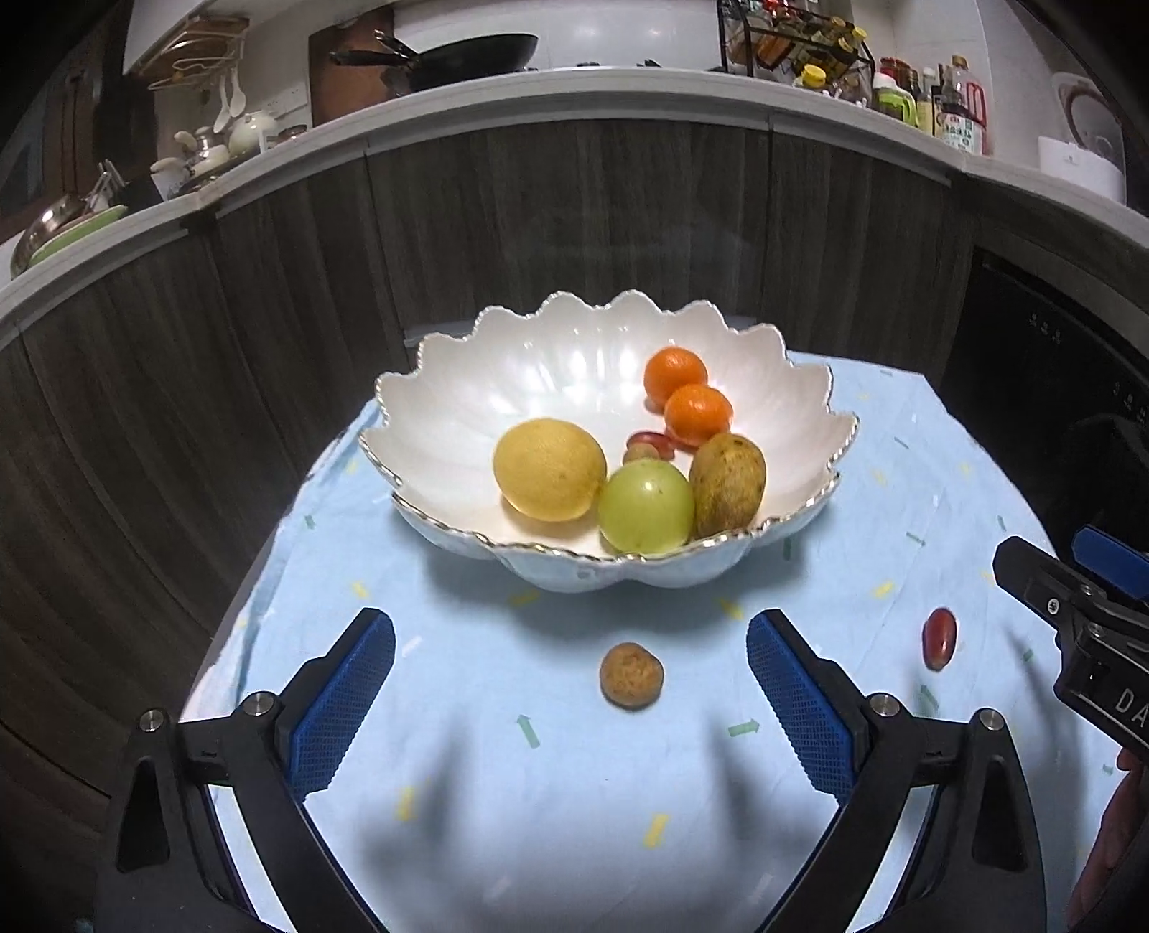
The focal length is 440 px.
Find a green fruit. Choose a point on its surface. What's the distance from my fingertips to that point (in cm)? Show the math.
Where the fingertips would meet: pixel (568, 604), depth ~ 13.1 cm
Green fruit: pixel (644, 503), depth ~ 19.6 cm
Ahead = object depth - fingertip depth = 19.6 - 13.1 = 6.5 cm
Right of the fingertips ~ 3.4 cm
Down from the fingertips ~ -2.8 cm
Total distance = sqrt(ahead**2 + right**2 + down**2) = sqrt(6.5**2 + 3.4**2 + (-2.8)**2) = 7.9 cm
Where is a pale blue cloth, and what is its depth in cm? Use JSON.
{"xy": [652, 821], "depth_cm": 12.8}
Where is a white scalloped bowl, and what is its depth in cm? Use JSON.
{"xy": [572, 361], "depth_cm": 34.7}
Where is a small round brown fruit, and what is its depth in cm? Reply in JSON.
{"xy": [628, 672], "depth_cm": 16.1}
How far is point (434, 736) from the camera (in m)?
0.16
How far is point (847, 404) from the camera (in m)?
0.33
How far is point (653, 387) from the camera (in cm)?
30.2
